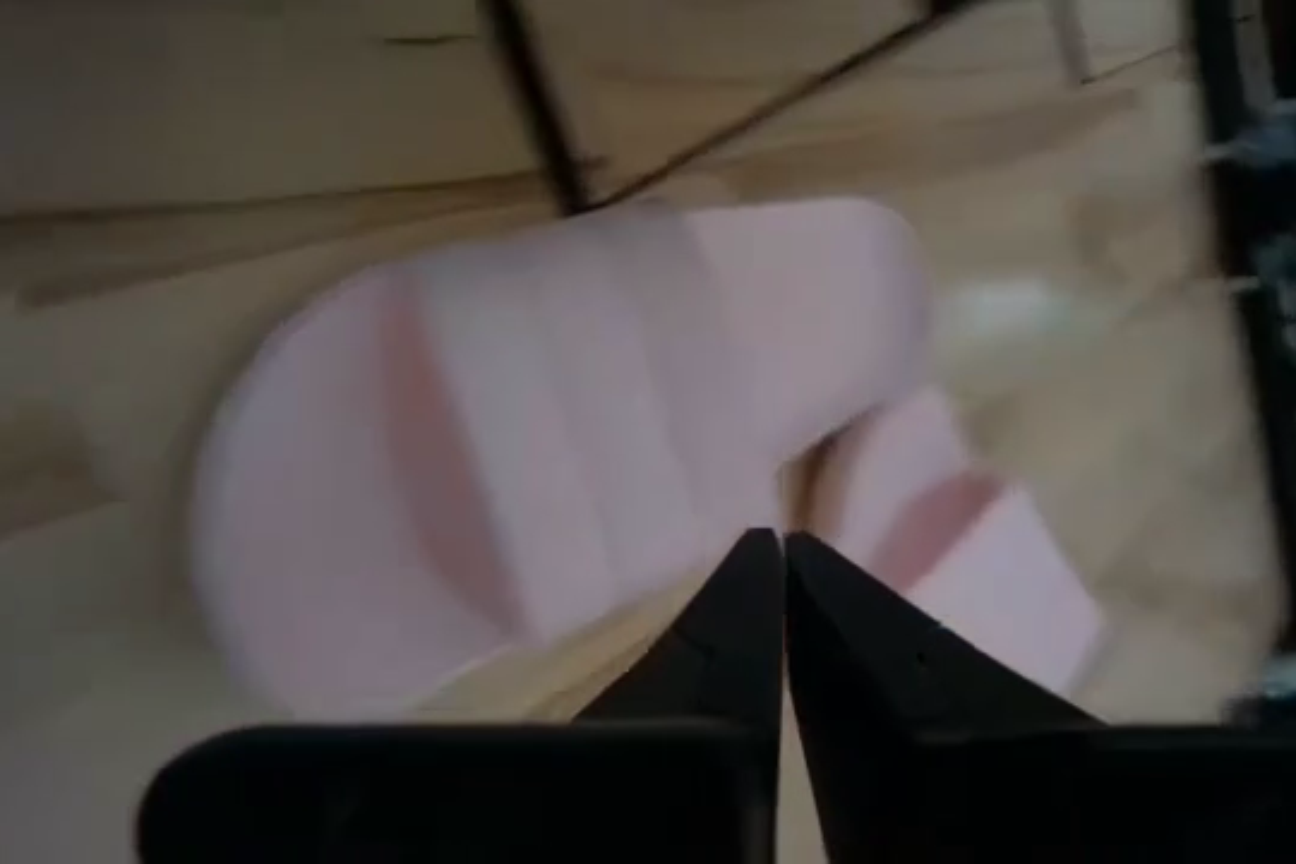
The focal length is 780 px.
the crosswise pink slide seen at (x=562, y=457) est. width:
0.097 m
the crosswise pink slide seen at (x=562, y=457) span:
0.263 m
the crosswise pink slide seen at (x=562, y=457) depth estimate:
0.182 m
